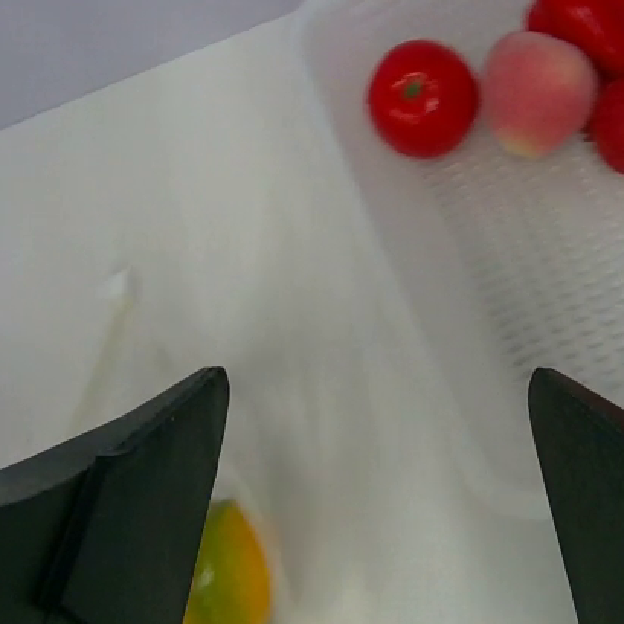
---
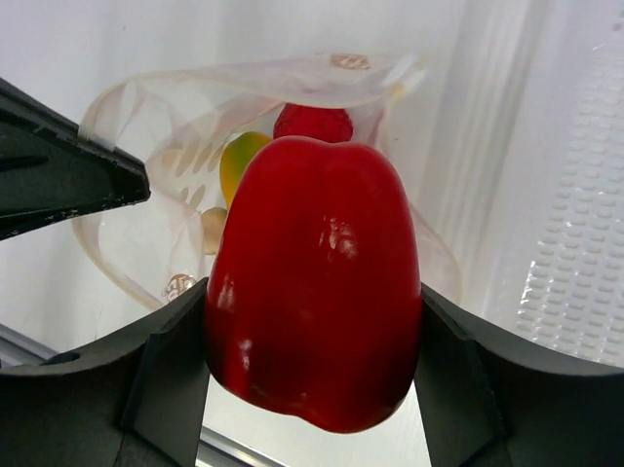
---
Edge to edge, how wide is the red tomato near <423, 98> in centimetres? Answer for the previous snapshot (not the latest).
I'd estimate 7.3 cm.
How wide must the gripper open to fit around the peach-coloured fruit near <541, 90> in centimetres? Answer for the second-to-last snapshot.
Around 7.3 cm, I'd say.
